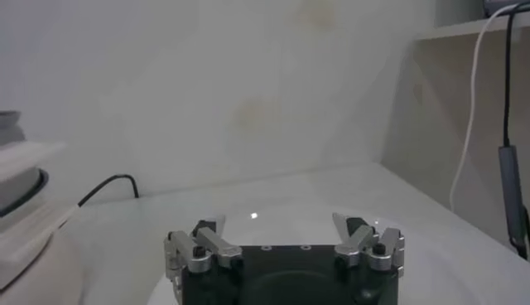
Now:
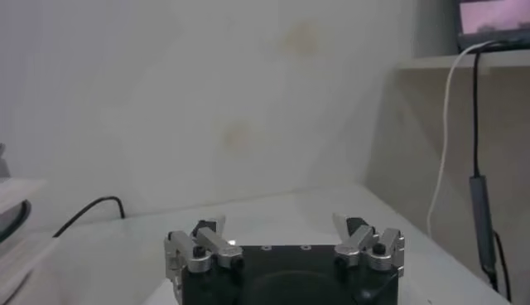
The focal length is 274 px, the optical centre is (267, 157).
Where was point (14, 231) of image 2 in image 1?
[32, 196]
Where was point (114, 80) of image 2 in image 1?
[125, 55]
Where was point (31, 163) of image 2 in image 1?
[45, 141]
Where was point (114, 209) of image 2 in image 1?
[128, 187]
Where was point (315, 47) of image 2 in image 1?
[331, 18]
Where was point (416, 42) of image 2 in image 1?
[438, 11]
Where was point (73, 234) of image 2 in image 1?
[88, 212]
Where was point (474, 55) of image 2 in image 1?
[507, 17]
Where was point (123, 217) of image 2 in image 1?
[137, 196]
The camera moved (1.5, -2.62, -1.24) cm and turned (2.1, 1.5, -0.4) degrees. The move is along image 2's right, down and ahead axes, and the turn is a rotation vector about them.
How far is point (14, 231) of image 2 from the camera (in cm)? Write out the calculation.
Match in image 1: (32, 196)
Lens distortion: small
With the camera's turn undone = (32, 196) rotated by (-2.1, -1.5, 0.4) degrees = (17, 206)
Disparity in y = 206 − 231 = -25 px
Pixels from centre = 206 − 157 = 49 px
Depth = (focal length × move down − pixels from centre × move ahead) / disparity = (274 × (-2.62) − 49 × (-1.24)) / (-25) = (-717.88 − (-60.76)) / (-25) = -657.12 / (-25) = 26.3 cm
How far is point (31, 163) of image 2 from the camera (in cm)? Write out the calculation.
Match in image 1: (45, 141)
Lens distortion: small
With the camera's turn undone = (45, 141) rotated by (-2.1, -1.5, 0.4) degrees = (33, 149)
Disparity in y = 149 − 163 = -14 px
Pixels from centre = 149 − 157 = -8 px
Depth = (focal length × move down − pixels from centre × move ahead) / disparity = (274 × (-2.62) − (-8) × (-1.24)) / (-14) = (-717.88 − 9.92) / (-14) = -727.8 / (-14) = 52.0 cm
